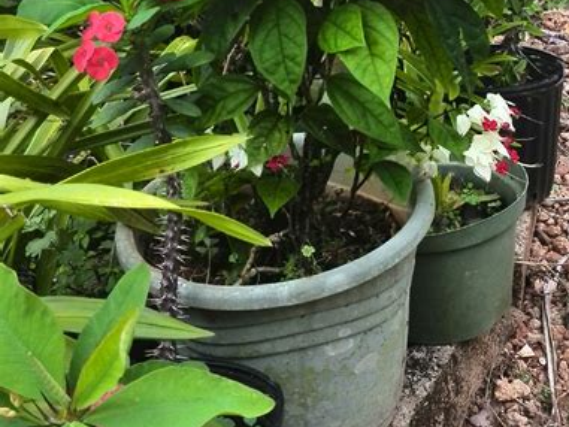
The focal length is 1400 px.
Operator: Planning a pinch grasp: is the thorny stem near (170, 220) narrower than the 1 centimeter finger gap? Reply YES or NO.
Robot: NO
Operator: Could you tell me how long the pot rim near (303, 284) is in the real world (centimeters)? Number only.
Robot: 30
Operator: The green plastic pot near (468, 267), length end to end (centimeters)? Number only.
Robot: 25
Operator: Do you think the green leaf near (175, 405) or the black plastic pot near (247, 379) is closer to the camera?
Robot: green leaf
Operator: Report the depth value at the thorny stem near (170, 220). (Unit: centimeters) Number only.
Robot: 133
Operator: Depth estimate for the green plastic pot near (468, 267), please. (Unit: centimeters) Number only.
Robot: 177
